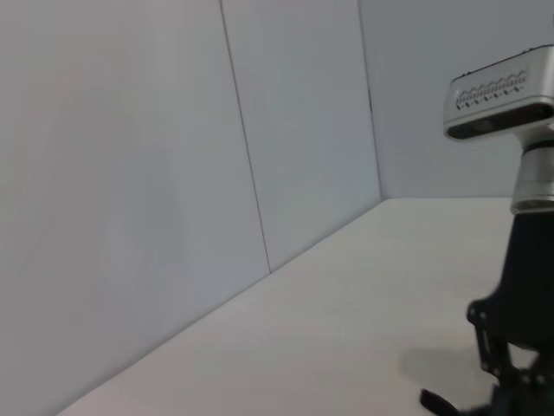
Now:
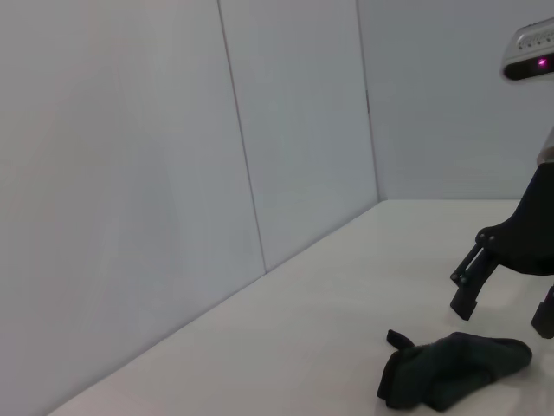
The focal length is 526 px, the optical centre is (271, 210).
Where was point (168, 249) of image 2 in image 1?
[172, 249]
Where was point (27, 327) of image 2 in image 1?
[34, 328]
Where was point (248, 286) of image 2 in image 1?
[251, 286]
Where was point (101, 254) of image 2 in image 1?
[106, 255]
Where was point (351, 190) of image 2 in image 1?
[354, 189]
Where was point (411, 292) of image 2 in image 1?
[414, 291]
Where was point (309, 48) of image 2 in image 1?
[311, 49]
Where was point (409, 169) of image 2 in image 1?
[412, 167]
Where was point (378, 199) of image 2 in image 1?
[381, 198]
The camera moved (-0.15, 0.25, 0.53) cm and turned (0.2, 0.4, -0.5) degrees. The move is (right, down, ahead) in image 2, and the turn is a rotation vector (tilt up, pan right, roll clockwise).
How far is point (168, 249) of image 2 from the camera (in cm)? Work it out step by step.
Same point in image 1: (172, 249)
Lens distortion: small
With the camera's turn undone = (172, 249) rotated by (-0.2, -0.4, 0.5) degrees = (168, 250)
Shift in y = 250 - 249 = 1 px, too small to triangulate
Depth by eye ≈ 63.8 cm
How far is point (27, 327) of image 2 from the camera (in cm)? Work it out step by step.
Same point in image 1: (34, 328)
Lens distortion: small
With the camera's turn undone = (34, 328) rotated by (-0.2, -0.4, 0.5) degrees = (28, 328)
Shift in x = 28 - 27 = 1 px, too small to triangulate
Depth by eye ≈ 50.7 cm
